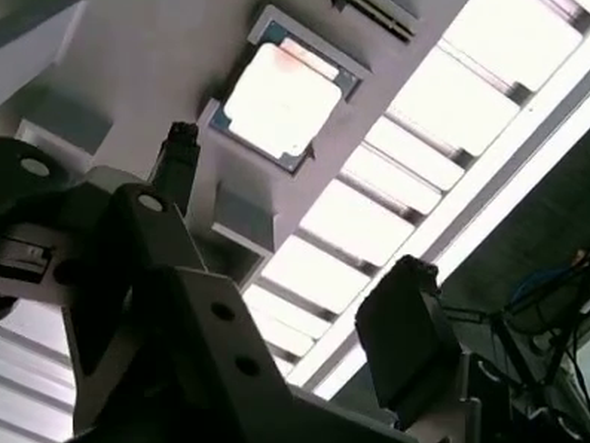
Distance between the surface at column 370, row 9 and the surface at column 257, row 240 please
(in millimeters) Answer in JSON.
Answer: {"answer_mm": 111}
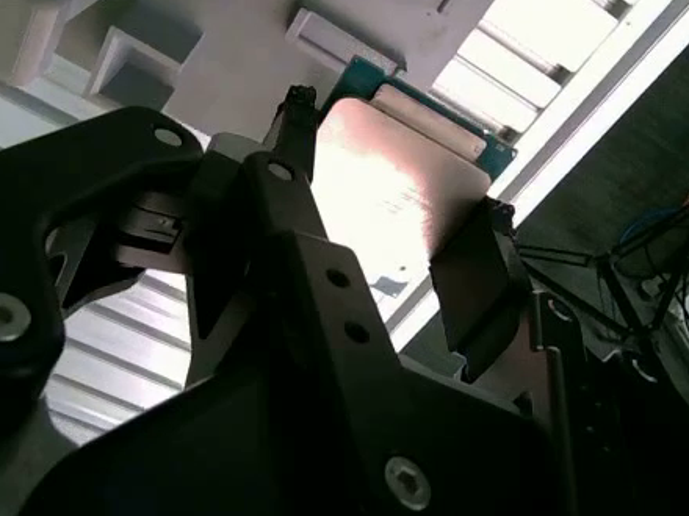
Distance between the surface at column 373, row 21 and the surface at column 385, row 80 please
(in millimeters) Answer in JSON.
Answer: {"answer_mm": 170}
